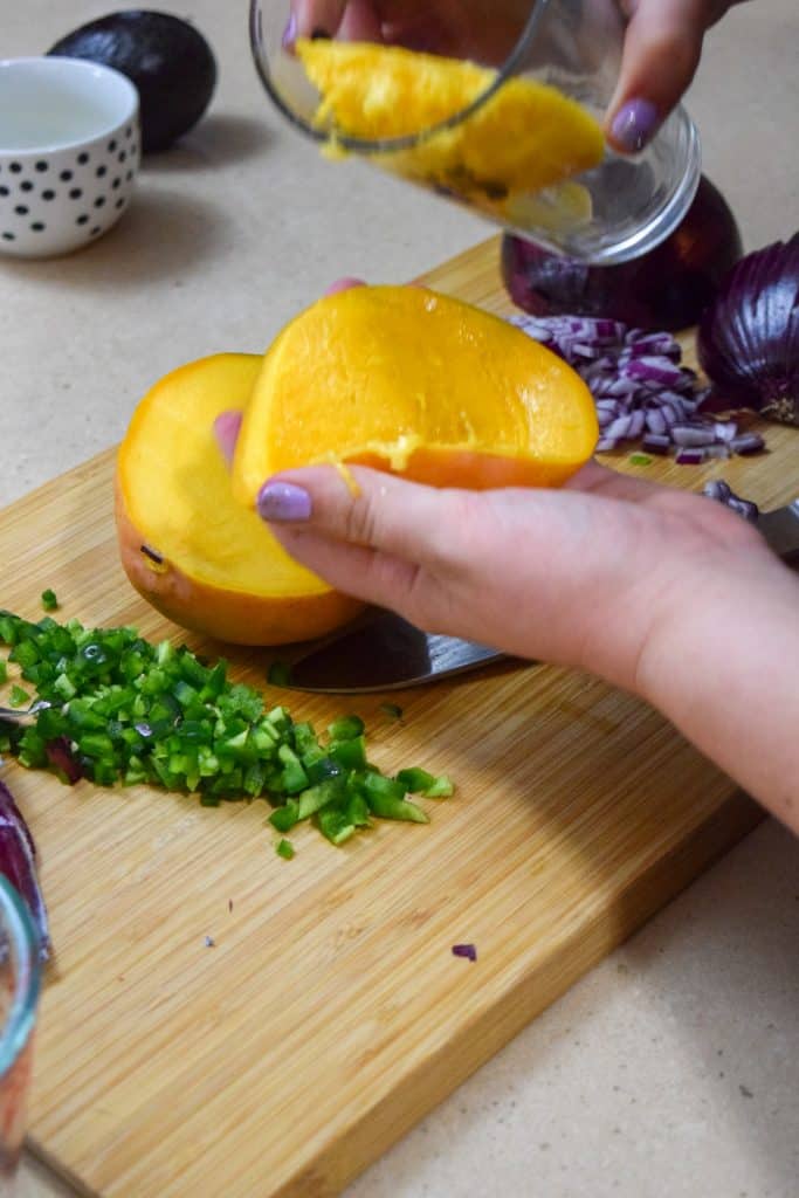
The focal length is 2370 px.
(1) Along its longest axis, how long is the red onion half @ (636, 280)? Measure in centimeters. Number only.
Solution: 8.6
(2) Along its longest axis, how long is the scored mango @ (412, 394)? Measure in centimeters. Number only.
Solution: 9.8
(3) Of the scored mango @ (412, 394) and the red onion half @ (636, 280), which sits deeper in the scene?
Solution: red onion half
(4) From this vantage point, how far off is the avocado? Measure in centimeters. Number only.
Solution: 98.8
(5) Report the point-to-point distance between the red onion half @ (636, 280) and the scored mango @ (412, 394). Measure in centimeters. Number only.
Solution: 20.2
